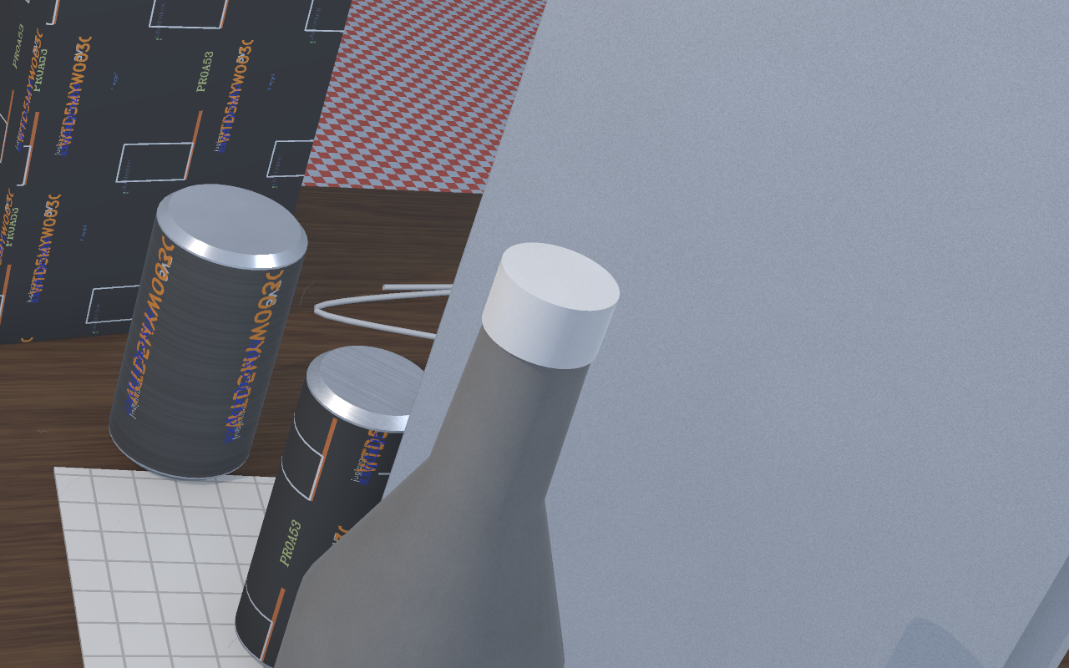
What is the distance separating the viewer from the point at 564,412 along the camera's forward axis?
438mm

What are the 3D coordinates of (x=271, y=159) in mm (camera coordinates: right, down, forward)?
(-130, -86, 878)

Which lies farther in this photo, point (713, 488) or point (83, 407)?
point (83, 407)

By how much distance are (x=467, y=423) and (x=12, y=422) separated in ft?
1.401

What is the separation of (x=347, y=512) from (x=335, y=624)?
0.701 feet

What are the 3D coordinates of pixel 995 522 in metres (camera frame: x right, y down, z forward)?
(0.137, 0.056, 0.527)

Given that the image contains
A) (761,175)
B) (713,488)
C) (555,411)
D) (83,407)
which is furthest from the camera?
(83,407)

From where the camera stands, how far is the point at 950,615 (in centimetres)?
54.5

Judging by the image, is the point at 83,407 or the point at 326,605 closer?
the point at 326,605

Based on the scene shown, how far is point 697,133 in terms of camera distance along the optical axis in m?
0.525

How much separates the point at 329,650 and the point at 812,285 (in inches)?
7.04

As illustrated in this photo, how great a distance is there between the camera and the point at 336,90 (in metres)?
3.288

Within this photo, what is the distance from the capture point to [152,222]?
0.859 metres

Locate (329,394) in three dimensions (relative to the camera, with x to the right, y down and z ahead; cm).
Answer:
(-7.6, 2.2, 65.8)

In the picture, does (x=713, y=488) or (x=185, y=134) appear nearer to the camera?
(x=713, y=488)

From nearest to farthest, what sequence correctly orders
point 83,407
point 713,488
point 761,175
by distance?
1. point 761,175
2. point 713,488
3. point 83,407

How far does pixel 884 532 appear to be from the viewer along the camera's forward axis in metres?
0.545

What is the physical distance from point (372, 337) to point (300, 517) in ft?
0.945

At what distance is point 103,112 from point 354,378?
0.221m

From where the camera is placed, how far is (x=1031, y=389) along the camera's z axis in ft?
1.667

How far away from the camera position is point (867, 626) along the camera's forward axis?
55.9 centimetres

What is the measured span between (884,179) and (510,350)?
0.461ft

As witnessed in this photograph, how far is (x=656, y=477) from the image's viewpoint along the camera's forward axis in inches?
22.58
